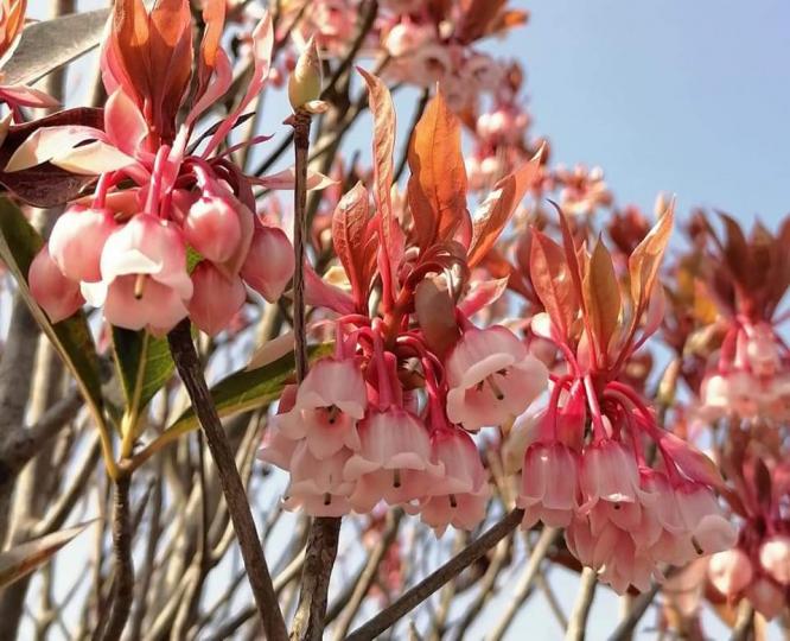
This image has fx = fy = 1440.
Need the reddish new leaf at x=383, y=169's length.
23 mm
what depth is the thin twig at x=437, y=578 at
159 mm
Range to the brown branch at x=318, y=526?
156 mm
